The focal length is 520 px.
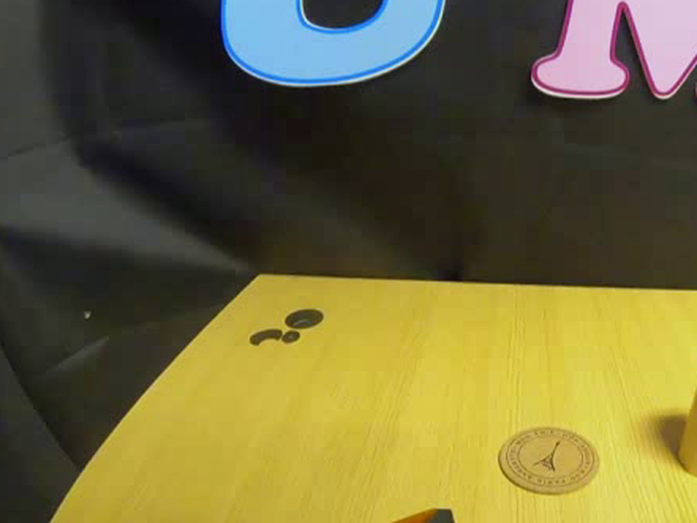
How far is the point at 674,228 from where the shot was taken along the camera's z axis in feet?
2.00

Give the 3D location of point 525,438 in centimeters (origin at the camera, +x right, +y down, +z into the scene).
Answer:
(15.8, 19.3, 43.5)

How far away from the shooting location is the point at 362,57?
594 millimetres

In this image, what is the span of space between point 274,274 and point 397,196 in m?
0.26

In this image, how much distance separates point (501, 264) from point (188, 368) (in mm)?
476

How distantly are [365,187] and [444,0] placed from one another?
0.30 metres

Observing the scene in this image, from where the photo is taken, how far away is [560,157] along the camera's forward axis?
2.002 feet

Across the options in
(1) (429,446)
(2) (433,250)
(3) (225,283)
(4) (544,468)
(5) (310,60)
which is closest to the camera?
(4) (544,468)

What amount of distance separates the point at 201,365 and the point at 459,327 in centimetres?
34.6

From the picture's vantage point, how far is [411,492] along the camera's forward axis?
0.40 meters

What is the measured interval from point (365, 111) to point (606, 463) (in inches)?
21.45

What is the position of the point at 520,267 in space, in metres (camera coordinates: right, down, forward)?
(0.255, 0.010, 0.723)

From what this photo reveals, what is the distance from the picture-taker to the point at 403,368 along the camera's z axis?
57.9 centimetres

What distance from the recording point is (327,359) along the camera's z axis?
617mm

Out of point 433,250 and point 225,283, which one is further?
point 225,283

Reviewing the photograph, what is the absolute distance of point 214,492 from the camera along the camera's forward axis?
42.5 centimetres

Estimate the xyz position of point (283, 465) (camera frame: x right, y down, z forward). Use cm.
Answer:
(-7.8, 20.8, 45.1)

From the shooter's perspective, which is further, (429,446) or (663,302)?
(663,302)

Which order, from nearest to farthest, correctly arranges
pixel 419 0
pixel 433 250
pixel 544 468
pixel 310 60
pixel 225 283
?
pixel 544 468, pixel 419 0, pixel 310 60, pixel 433 250, pixel 225 283

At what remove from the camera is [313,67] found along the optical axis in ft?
2.02

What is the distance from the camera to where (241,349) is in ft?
2.14

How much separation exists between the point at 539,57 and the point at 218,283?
0.61 meters

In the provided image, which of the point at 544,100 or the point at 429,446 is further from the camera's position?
the point at 544,100
